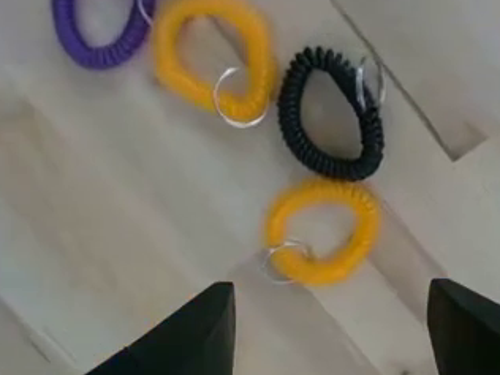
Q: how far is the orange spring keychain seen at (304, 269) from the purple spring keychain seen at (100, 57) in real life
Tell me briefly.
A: Close to 0.130 m.
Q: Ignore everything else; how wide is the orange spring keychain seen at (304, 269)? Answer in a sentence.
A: That'd be about 0.051 m.
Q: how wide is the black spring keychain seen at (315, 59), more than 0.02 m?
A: Yep
